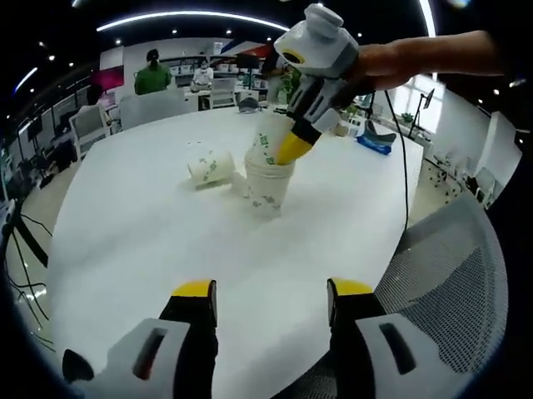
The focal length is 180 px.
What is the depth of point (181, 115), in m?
0.885
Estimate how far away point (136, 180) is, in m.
0.336
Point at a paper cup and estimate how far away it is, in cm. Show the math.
Location: (215, 166)
Opposite edges: (208, 153), (214, 181)
Apparent size = sqrt((214 - 208)^2 + (181 - 153)^2) = 29 px
Real size: about 5.6 cm
Depth = focal length * real size / apparent size = 180 * 5.6 / 29 = 34.8 cm
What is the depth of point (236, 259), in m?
0.221
